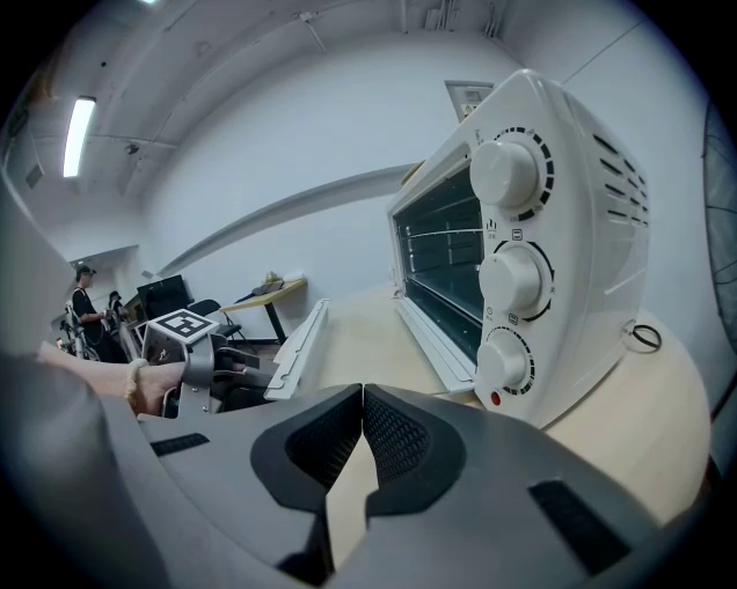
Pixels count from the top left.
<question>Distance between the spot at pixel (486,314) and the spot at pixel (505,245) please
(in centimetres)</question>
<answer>Straight line: 5.9 cm.</answer>
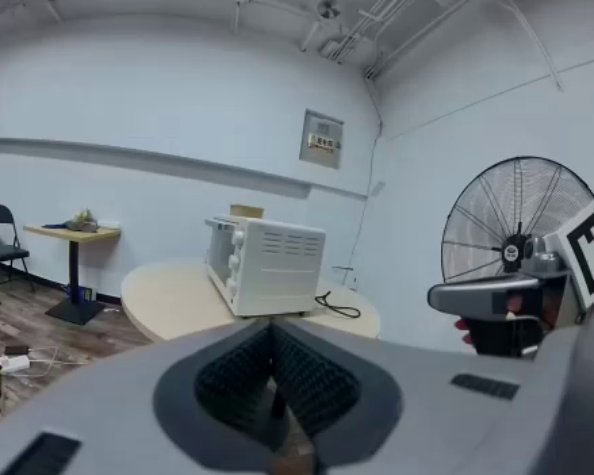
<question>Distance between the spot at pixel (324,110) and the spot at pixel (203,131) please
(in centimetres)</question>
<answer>Straight line: 125.8 cm.</answer>
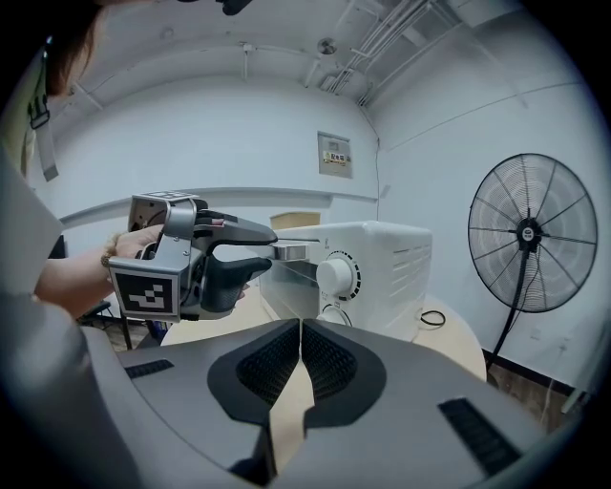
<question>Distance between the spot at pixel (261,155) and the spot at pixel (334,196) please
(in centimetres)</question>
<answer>Straight line: 90.6 cm.</answer>
